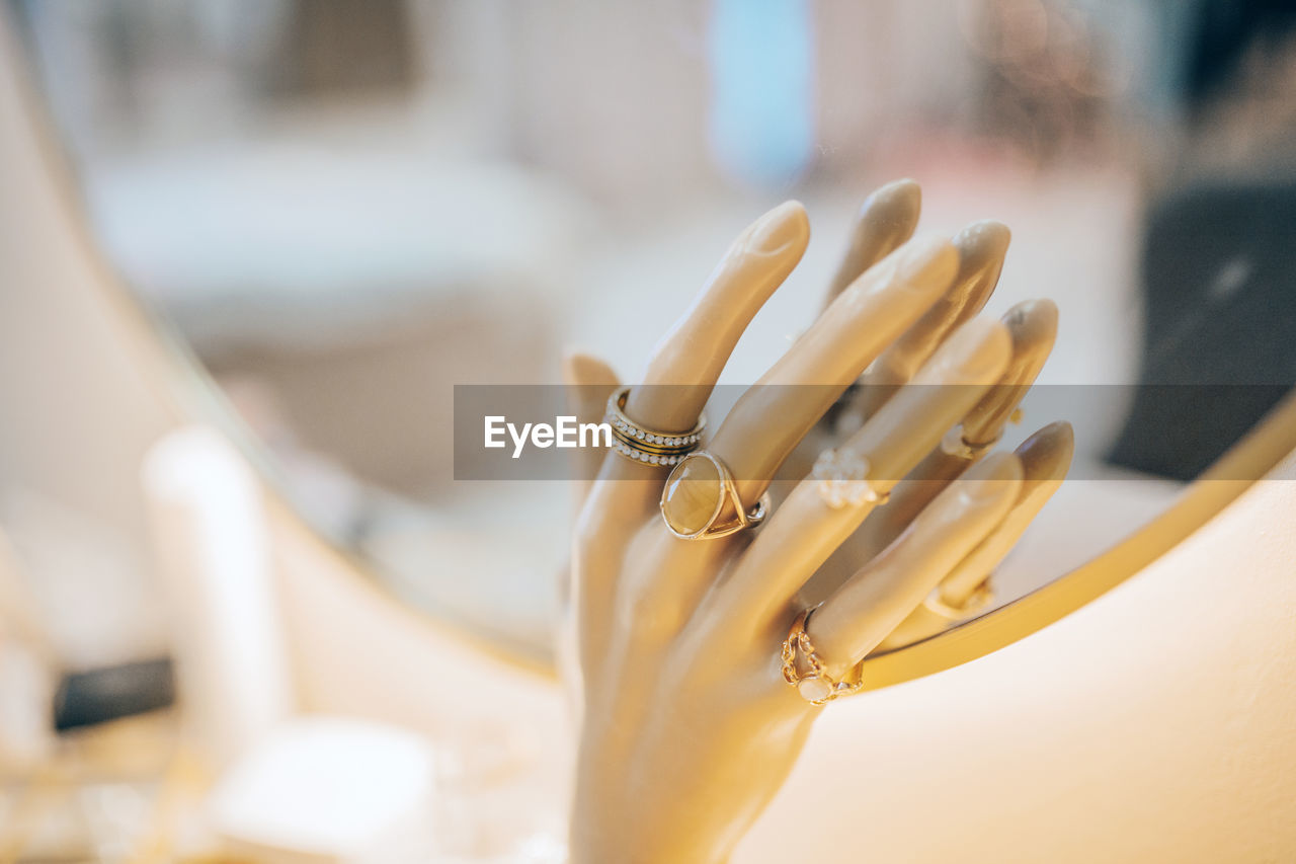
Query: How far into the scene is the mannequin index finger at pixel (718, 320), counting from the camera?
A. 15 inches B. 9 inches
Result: B.
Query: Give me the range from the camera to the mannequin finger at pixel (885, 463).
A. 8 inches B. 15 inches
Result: A.
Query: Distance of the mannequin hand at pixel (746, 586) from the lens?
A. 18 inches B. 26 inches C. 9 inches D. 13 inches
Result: C.
